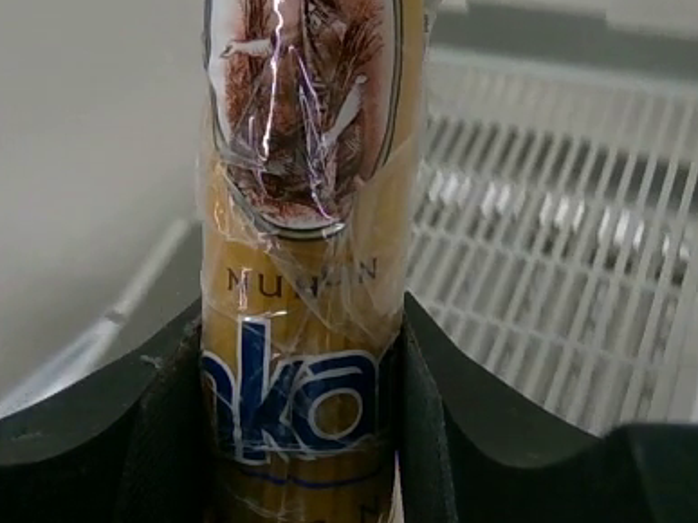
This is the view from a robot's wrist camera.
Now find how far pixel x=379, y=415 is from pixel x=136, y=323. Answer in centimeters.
25.3 centimeters
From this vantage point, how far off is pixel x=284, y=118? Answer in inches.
3.8 inches
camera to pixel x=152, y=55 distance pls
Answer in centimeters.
57.8 centimeters
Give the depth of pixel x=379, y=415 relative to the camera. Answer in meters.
0.112 meters
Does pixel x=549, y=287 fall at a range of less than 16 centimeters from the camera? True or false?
false
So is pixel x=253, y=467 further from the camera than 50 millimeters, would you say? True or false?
true
